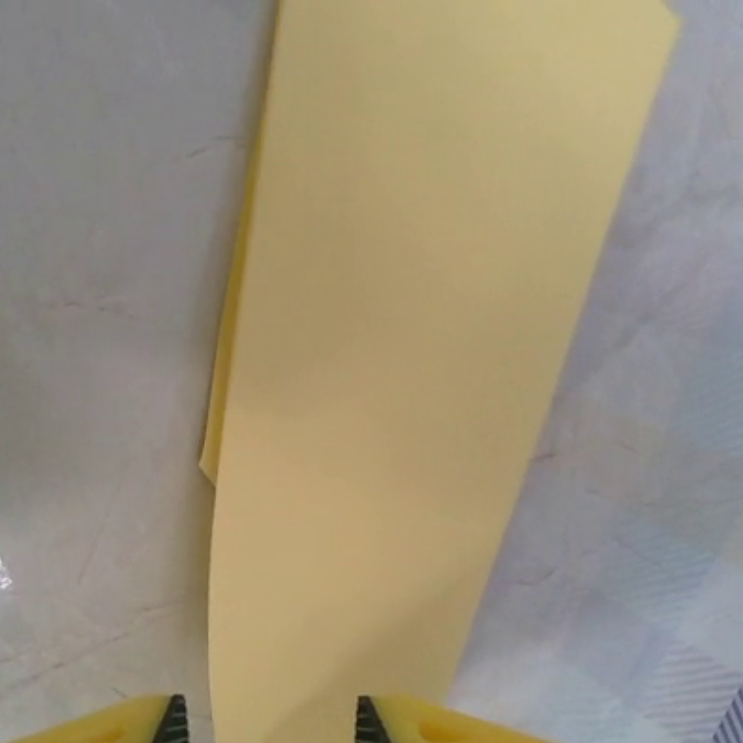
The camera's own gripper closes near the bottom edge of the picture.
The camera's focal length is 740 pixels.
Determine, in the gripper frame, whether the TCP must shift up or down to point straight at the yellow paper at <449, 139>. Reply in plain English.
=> It's up in the gripper's frame.
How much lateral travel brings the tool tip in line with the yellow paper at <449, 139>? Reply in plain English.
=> About 33 millimetres right, I think.
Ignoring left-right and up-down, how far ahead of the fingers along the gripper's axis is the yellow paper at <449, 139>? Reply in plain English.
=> Around 78 millimetres forward.
